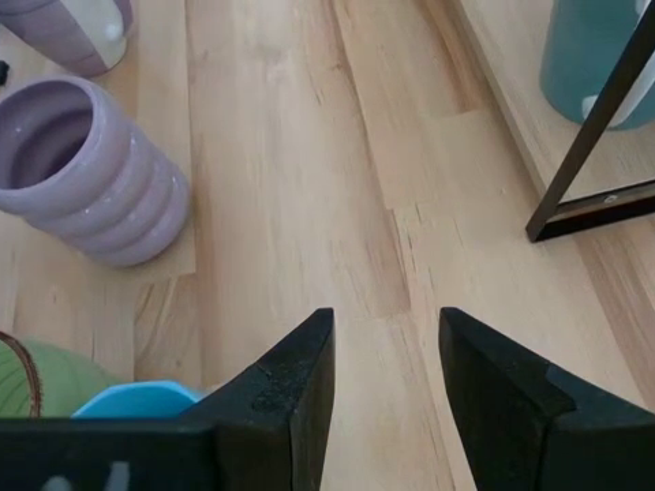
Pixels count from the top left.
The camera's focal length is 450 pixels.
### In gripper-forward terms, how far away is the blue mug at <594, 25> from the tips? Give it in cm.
14.1 centimetres.

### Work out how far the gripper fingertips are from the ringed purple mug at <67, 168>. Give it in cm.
20.3 centimetres.

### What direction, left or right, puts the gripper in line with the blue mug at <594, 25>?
Right.

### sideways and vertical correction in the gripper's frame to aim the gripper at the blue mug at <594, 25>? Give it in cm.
Right: 10.6 centimetres, then up: 8.2 centimetres.

